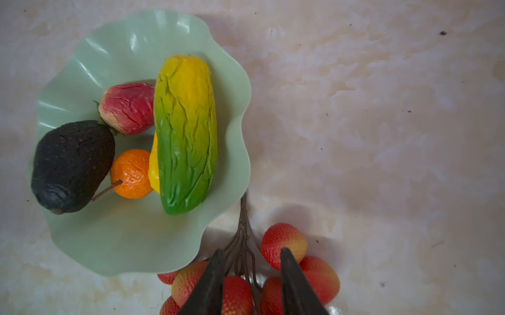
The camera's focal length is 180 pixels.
1. I need to know whether the brown twiggy stem at [243, 218] is less than 20 centimetres from the hand's fingertips. Format: JSON
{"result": true}
